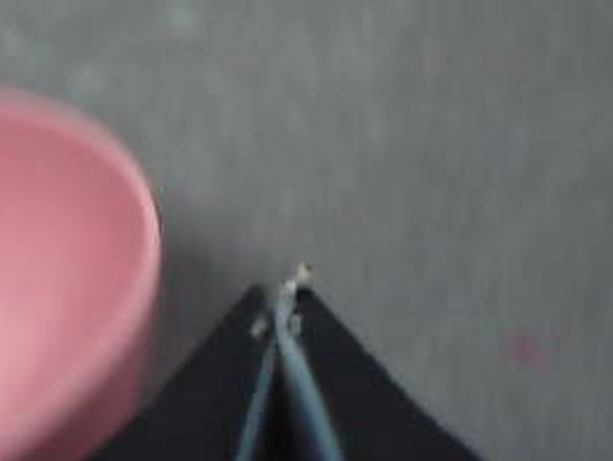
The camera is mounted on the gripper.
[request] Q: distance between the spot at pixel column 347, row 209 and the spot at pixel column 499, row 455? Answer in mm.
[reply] ~108 mm
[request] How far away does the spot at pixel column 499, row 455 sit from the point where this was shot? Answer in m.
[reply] About 0.280 m.
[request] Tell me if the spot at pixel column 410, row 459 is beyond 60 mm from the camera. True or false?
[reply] True.
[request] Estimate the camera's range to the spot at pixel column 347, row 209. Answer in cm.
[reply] The depth is 36.0 cm.
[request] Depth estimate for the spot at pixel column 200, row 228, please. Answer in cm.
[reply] Estimated at 35.4 cm.
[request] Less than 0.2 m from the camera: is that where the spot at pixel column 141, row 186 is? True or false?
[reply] False.
